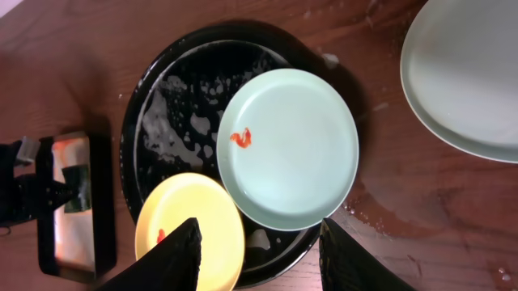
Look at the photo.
**In this wrist-cam shot, is the foamy metal tray near <191, 81> right of the fingers? Yes or no?**
No

**Robot self-check: advance 70 cm in gripper direction; still short of the foamy metal tray near <191, 81>? Yes or no?**
No

